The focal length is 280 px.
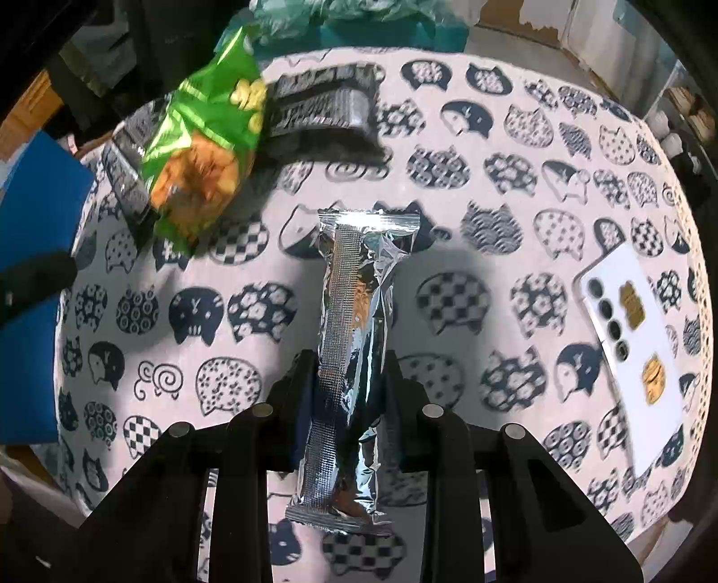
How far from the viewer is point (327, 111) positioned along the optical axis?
0.432ft

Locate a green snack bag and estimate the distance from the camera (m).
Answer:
(202, 148), 0.104 m

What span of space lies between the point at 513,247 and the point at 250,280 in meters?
0.152

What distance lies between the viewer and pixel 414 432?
0.229ft

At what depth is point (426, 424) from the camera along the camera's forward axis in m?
0.071

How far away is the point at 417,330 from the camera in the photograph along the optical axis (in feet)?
0.440

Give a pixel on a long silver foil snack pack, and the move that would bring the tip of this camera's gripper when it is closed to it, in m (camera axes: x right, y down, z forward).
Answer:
[359, 314], offset (0.003, -0.028, -0.028)

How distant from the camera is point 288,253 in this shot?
152mm

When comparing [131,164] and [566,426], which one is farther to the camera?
[131,164]

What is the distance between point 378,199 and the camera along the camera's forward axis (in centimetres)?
15.5

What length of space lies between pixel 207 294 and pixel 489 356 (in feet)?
0.523

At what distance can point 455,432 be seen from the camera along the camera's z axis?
2.56 inches

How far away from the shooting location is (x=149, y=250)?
0.157 meters

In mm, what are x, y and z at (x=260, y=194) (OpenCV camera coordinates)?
(-55, -61, 163)

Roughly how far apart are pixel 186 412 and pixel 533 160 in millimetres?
276

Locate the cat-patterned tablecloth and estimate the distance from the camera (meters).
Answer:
[471, 180], 0.150 meters

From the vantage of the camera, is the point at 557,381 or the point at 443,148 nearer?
the point at 557,381

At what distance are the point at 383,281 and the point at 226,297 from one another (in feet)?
0.306

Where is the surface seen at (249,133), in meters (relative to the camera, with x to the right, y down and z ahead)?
(-0.049, -0.079, 0.117)

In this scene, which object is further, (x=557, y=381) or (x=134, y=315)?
(x=134, y=315)

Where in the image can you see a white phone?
(637, 341)
